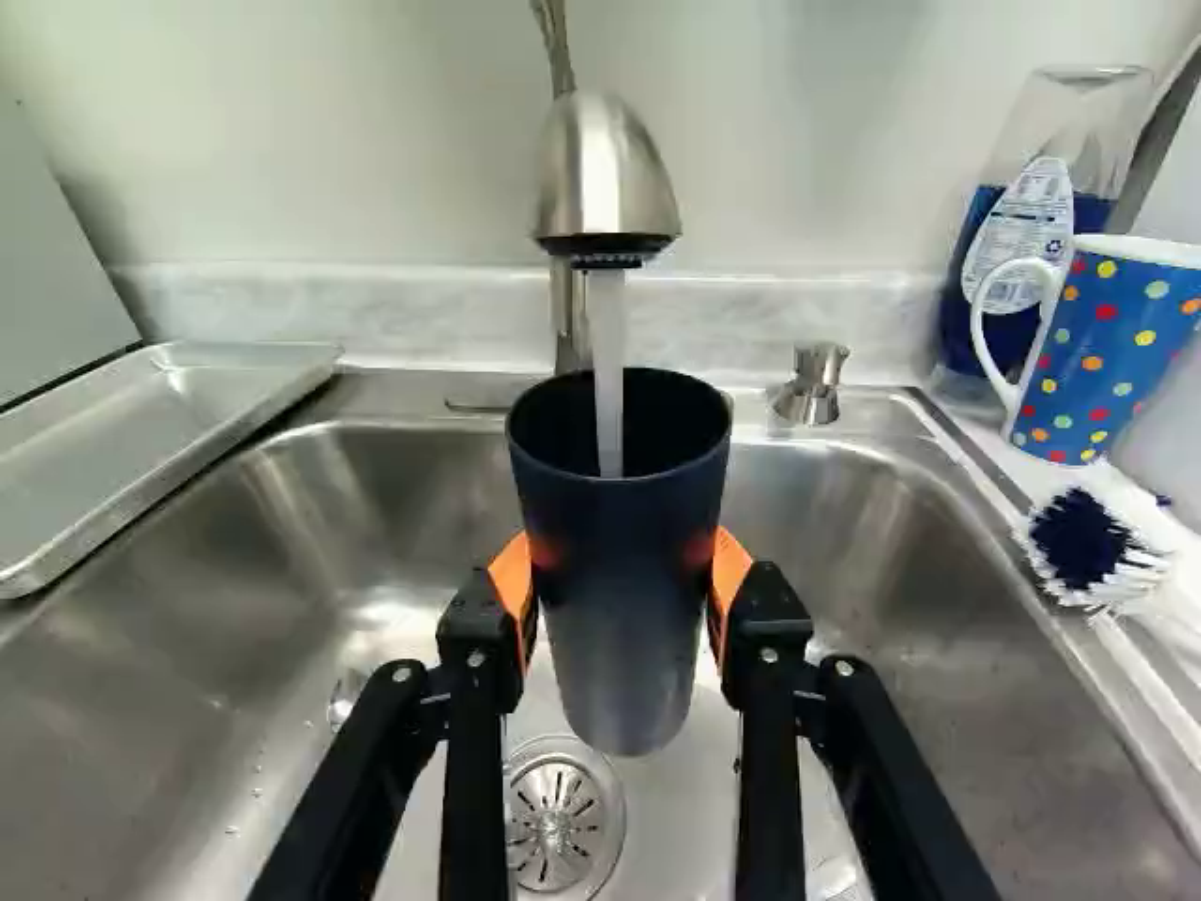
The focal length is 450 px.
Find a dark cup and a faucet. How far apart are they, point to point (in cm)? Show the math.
Dark cup: at (620, 545), depth ≈ 12.9 cm
Faucet: at (607, 214), depth ≈ 13.2 cm
Difference across the image ≈ 9.8 cm
Depth difference = 13.2 - 12.9 = 0.3 cm
Total distance = sqrt(difference across the image^2 + depth difference^2) = sqrt(9.8^2 + 0.3^2) = 9.8 cm
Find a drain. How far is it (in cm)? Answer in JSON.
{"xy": [565, 806], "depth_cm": 35.0}
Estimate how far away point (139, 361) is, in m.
0.450
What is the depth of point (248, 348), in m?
0.471
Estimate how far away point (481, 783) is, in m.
0.094
